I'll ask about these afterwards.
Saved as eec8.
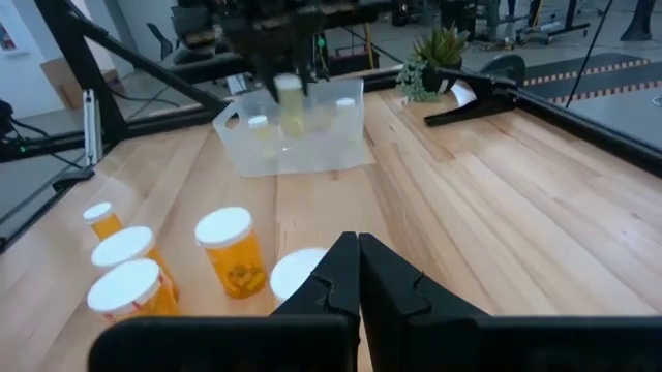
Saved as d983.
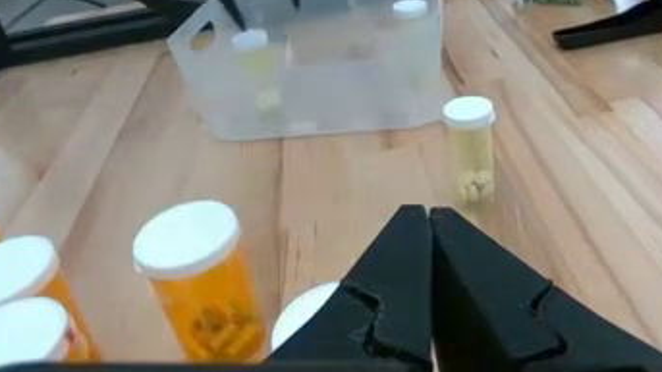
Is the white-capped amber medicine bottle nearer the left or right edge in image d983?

right

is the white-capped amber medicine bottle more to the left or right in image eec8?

left

